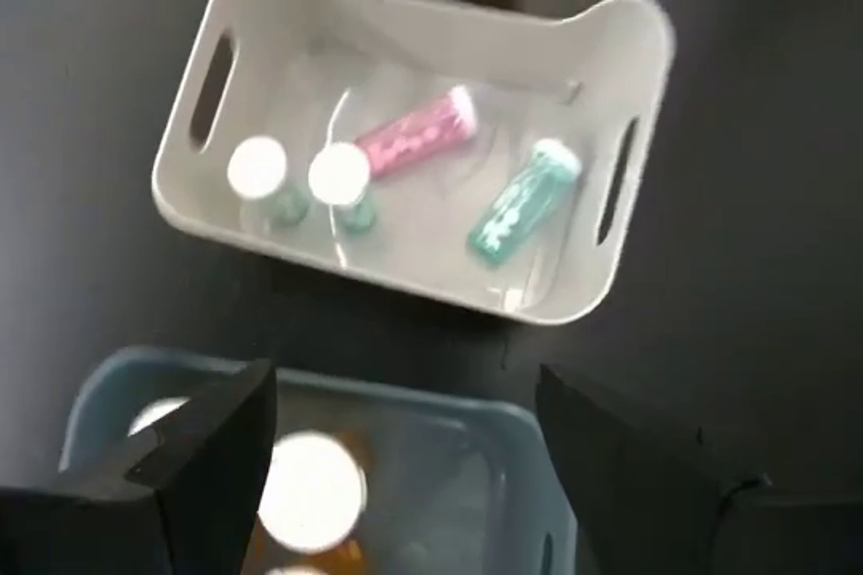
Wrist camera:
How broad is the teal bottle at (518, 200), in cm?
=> The teal bottle at (518, 200): about 2.6 cm.
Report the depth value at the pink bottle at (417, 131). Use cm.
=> It's about 27.1 cm away.
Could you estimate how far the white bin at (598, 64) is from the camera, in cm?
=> 23.9 cm or so.
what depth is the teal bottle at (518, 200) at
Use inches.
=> Close to 10.3 in.
